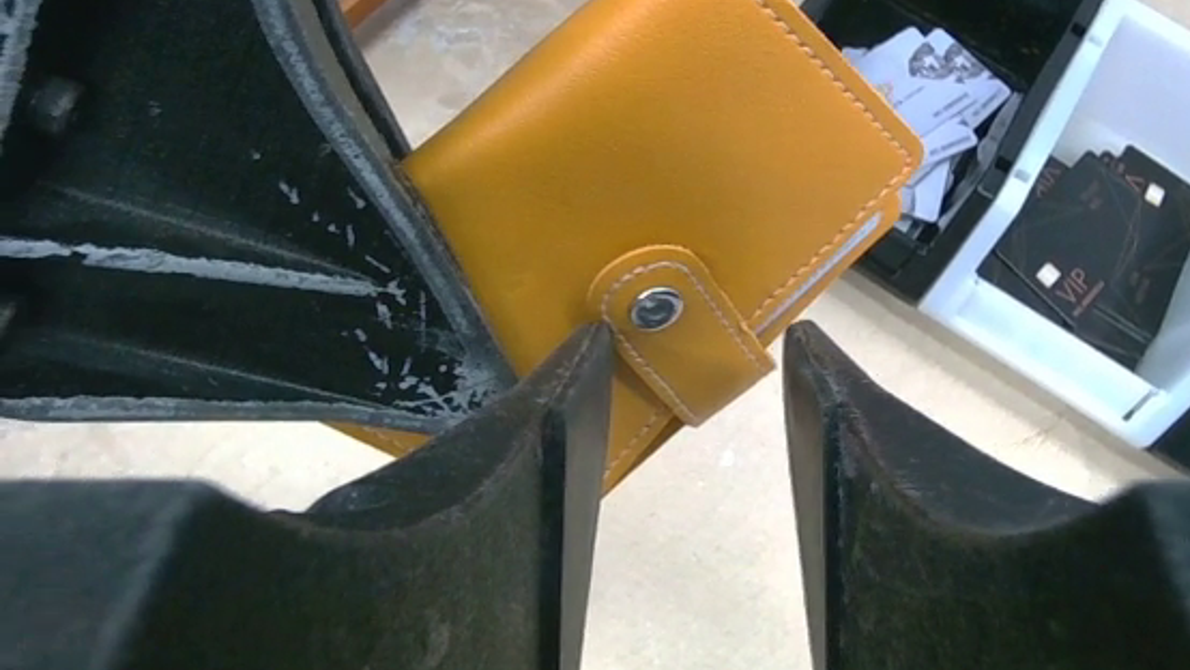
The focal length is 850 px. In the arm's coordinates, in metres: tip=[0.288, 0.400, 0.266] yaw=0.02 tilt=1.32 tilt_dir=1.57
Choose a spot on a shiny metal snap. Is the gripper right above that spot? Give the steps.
Shiny metal snap: at (656, 308)
Spot straight below the gripper: (695, 339)
Error right in the picture ≈ -0.007 m
Error up in the picture ≈ 0.002 m
Picture right, in the arm's axes = (cos(yaw), sin(yaw)) = (cos(0.02), sin(0.02)) = (1.000, 0.020)
Picture up, in the arm's axes = (-sin(yaw), cos(yaw)) = (-0.020, 1.000)
Move = error right · picture right + error up · picture up = -0.007 · (1.000, 0.020) + 0.002 · (-0.020, 1.000) = (-0.007, 0.002) m
Goal = tip + move = (0.288, 0.400) + (-0.007, 0.002) = (0.281, 0.402) m
Distance to move = √((-0.007)² + 0.002²) = 0.007 m
Lined up (within 0.02 m)? 0.007 < 0.02, so yes
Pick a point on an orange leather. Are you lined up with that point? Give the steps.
Orange leather: at (684, 142)
Spot straight below the gripper: (695, 339)
Error right in the picture ≈ -0.004 m
Error up in the picture ≈ 0.023 m
Picture right, in the arm's axes = (cos(yaw), sin(yaw)) = (cos(0.02), sin(0.02)) = (1.000, 0.020)
Picture up, in the arm's axes = (-sin(yaw), cos(yaw)) = (-0.020, 1.000)
Move = error right · picture right + error up · picture up = -0.004 · (1.000, 0.020) + 0.023 · (-0.020, 1.000) = (-0.004, 0.023) m
Goal = tip + move = (0.288, 0.400) + (-0.004, 0.023) = (0.284, 0.423) m
Distance to move = √((-0.004)² + 0.023²) = 0.023 m
Lined up (within 0.02 m)? 0.023 ≥ 0.02, so no
